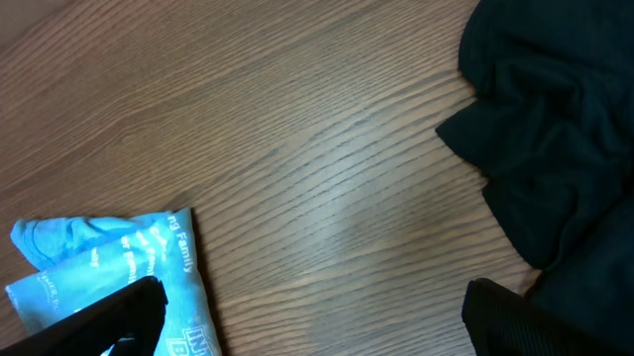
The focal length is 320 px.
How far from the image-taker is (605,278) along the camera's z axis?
22.6 cm

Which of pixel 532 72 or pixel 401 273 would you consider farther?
pixel 401 273

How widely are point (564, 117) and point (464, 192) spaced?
9.1 cm

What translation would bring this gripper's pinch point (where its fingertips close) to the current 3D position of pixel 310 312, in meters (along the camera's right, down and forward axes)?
(-0.003, 0.095, 0.210)

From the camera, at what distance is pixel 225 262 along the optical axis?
32.3cm

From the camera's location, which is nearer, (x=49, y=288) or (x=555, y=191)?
(x=555, y=191)

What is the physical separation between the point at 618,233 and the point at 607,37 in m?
0.143

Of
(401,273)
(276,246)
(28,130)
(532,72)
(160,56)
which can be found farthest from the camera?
(28,130)

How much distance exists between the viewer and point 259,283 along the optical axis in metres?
0.315

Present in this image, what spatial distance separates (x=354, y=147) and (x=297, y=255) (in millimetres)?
116

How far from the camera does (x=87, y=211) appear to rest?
1.170 feet

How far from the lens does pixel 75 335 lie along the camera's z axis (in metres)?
0.061

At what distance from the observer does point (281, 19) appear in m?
0.313

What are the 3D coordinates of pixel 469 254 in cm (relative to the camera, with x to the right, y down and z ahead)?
(13.4, 6.8, 27.7)

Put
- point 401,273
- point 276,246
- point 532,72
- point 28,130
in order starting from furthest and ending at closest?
point 28,130
point 276,246
point 401,273
point 532,72

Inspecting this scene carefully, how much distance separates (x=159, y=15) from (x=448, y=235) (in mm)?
366

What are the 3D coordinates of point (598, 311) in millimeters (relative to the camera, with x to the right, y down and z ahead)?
(210, 99, 235)

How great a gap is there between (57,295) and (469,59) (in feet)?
1.503

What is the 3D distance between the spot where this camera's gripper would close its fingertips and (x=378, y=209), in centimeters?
20.7

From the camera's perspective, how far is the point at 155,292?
9.0 cm

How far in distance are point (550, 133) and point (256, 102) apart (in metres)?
0.251

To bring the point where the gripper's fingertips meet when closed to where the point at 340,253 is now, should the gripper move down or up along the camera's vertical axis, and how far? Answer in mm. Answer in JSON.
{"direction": "down", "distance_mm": 37}

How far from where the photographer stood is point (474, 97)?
10.93 inches

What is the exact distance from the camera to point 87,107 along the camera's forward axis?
358 millimetres

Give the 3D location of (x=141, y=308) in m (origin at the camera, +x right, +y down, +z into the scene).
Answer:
(-0.045, 0.034, 0.083)

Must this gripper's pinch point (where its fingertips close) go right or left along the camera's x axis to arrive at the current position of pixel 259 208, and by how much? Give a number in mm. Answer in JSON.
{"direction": "left", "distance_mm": 54}
